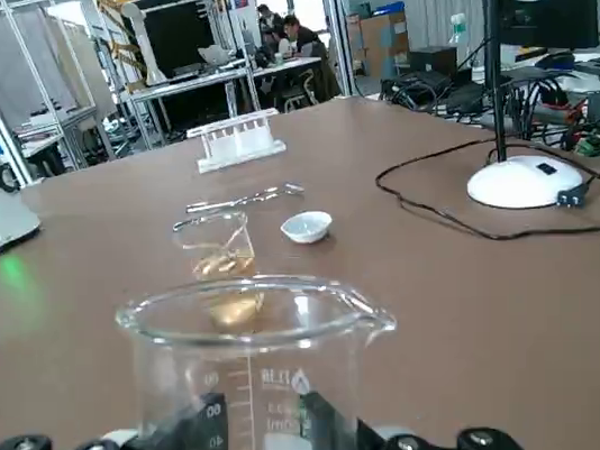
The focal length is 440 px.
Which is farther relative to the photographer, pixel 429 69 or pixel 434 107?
pixel 429 69

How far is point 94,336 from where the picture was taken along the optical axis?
19.20 inches

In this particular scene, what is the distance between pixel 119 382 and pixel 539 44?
3.978 ft

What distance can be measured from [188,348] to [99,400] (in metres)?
0.357

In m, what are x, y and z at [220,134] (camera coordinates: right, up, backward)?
(-0.192, 0.220, -1.062)

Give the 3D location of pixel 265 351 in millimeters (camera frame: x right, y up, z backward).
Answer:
(-8, -28, -94)

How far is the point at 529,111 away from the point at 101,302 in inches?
31.39

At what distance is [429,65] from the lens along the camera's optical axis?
1364mm

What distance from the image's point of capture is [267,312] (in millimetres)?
145

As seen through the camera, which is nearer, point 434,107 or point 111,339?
point 111,339

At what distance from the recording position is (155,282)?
1.896 ft

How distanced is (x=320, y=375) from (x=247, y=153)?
100.4 centimetres

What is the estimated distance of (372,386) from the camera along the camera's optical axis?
335 millimetres

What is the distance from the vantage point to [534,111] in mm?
882

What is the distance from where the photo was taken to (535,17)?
3.600 ft

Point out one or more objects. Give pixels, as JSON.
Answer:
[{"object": "empty clear glass beaker", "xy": [258, 354]}]

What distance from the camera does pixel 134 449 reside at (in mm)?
101

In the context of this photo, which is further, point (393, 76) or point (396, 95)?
point (393, 76)
